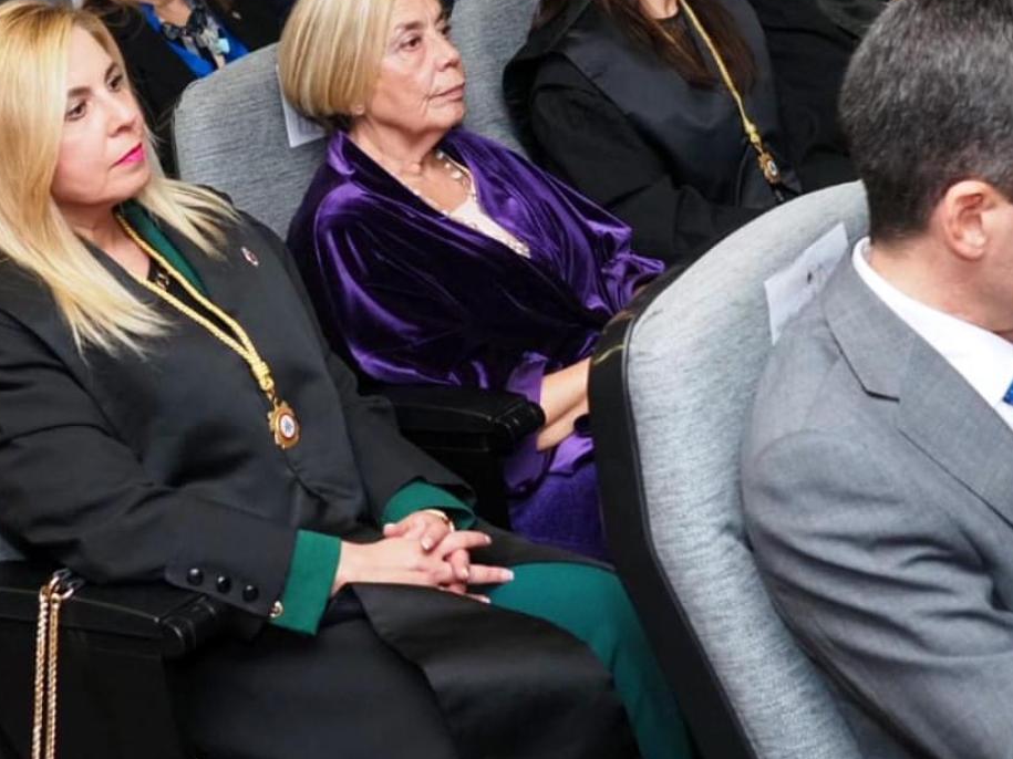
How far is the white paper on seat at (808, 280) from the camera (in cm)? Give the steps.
Edges: (844, 225), (767, 318)
Physical span ≈ 10.1 cm
Apparent span = √((844 − 767)² + (318 − 225)²) = 121 px
Focal length ≈ 1980 px
Depth = focal length × physical span ÷ apparent span = 1980 × 10.1 ÷ 121 = 165.3 cm
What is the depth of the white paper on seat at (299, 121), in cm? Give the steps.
Edges: (280, 80), (294, 149)
Physical span ≈ 10.0 cm
Apparent span = √((294 − 280)² + (149 − 80)²) = 70 px
Depth = focal length × physical span ÷ apparent span = 1980 × 10.0 ÷ 70 = 282.9 cm
